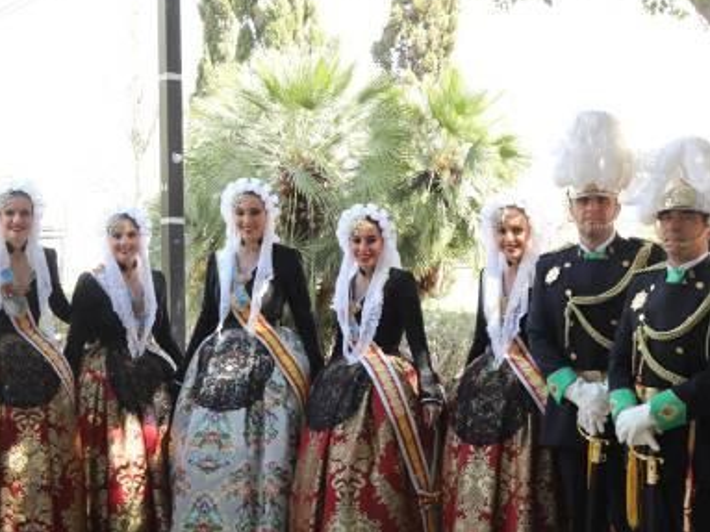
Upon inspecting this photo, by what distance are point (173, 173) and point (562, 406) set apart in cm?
287

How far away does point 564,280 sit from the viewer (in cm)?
508

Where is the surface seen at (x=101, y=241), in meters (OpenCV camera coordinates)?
(-1.14, -0.11, 5.98)

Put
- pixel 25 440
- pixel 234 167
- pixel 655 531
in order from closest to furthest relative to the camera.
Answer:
pixel 655 531
pixel 25 440
pixel 234 167

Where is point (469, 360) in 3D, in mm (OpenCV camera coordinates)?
(466, 387, 5514)

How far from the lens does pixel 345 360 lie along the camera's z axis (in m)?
5.60

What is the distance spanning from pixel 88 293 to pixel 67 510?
0.96m

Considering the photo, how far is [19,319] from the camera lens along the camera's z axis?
18.5ft

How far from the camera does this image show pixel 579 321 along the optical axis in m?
4.98

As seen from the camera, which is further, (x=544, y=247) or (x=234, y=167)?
(x=234, y=167)

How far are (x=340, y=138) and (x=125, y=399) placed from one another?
4366mm

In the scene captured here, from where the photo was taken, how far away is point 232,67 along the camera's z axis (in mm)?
10665

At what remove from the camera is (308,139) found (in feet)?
31.9

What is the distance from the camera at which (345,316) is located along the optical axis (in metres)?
5.66

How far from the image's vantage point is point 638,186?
460cm

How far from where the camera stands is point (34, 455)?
217 inches

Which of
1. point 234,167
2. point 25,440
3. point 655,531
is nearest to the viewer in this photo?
point 655,531

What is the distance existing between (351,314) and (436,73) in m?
11.1

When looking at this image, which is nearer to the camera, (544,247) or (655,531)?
(655,531)

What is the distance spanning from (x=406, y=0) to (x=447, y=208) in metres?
7.49

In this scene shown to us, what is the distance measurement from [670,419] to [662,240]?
627 millimetres

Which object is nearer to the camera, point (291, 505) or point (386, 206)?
point (291, 505)

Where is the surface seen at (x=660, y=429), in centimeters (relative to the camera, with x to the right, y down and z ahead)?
(97, 52, 438)
